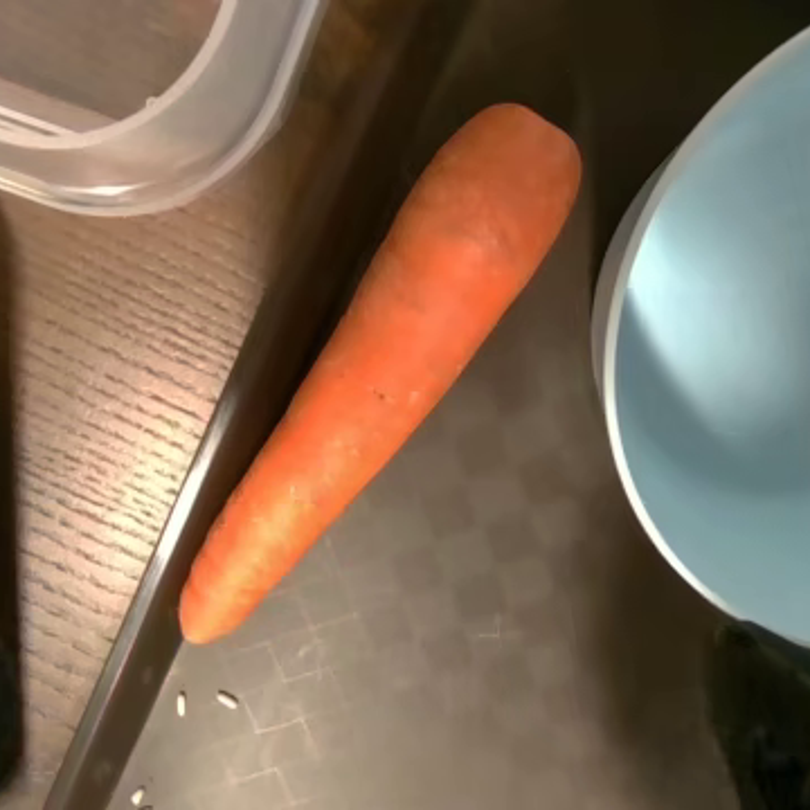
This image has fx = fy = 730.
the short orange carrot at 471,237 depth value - 5.4 inches
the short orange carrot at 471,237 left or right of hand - right
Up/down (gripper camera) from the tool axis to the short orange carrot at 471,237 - up
